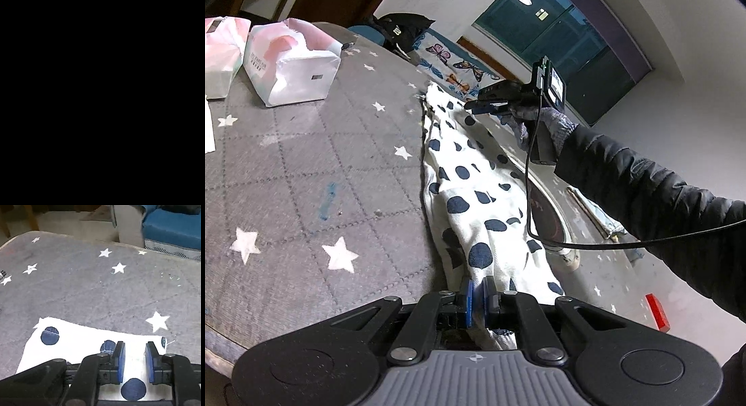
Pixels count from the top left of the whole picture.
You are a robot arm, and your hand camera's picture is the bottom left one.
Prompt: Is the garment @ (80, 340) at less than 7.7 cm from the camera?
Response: nope

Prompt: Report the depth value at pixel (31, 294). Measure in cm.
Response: Somewhere near 29.1 cm.

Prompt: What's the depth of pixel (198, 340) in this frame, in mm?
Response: About 179 mm.

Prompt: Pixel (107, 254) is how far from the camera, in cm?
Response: Approximately 31.9 cm.

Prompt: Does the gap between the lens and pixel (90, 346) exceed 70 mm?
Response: yep

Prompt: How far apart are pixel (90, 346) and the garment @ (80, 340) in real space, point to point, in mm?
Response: 12 mm or so.

